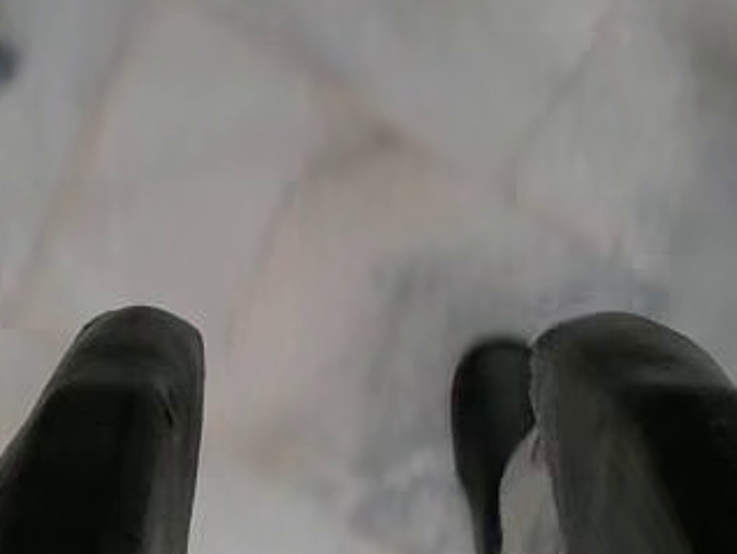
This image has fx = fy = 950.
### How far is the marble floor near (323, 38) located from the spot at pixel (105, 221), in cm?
19.6

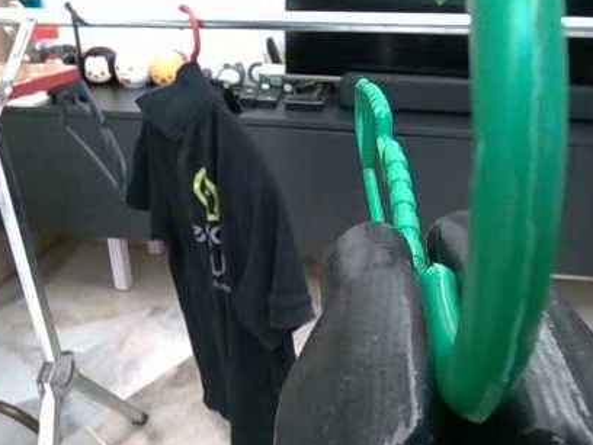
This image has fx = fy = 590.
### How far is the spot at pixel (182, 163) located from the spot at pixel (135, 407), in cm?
63.5

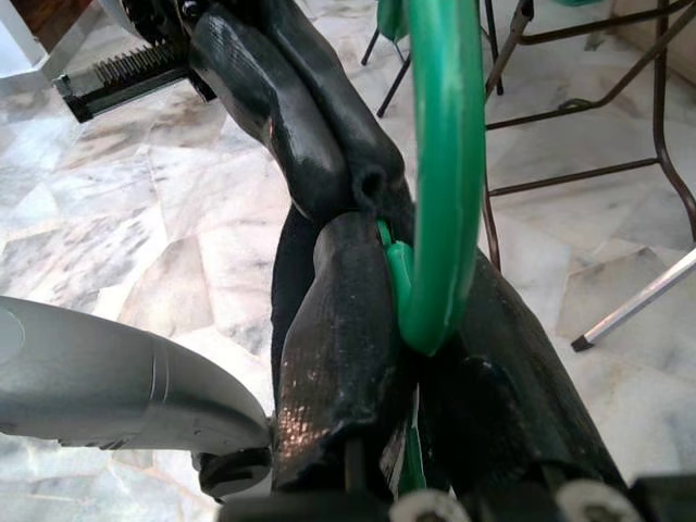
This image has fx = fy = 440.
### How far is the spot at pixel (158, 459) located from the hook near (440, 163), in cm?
100.4

